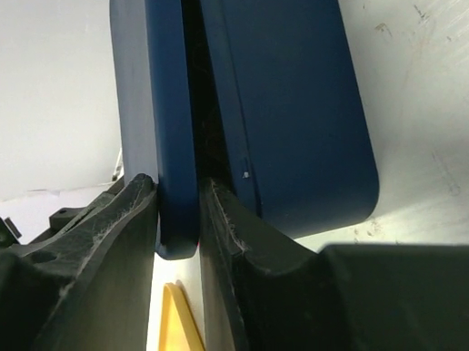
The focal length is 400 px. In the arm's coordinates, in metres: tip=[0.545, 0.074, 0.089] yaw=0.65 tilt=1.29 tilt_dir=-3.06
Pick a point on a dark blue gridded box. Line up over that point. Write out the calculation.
Dark blue gridded box: at (302, 162)
Where the gripper would land: (338, 157)
Offset right in the image: about 0.019 m (measured in the arm's xy plane; from this camera angle, the point appears left of the landing spot)
Offset up in the image: about 0.010 m
Image right, in the arm's axes = (cos(yaw), sin(yaw)) = (cos(0.65), sin(0.65)) = (0.796, 0.605)
Image up, in the arm's axes = (-sin(yaw), cos(yaw)) = (-0.605, 0.796)
Move = offset right * image right + offset up * image up = 0.019 * (0.796, 0.605) + 0.010 * (-0.605, 0.796) = (0.009, 0.019) m
New position = tip + move = (0.545, 0.074) + (0.009, 0.019) = (0.554, 0.093) m
Length of the move = sqrt(0.009^2 + 0.019^2) = 0.021 m
Already lined up (within 0.02 m)? 0.021 >= 0.02, so no
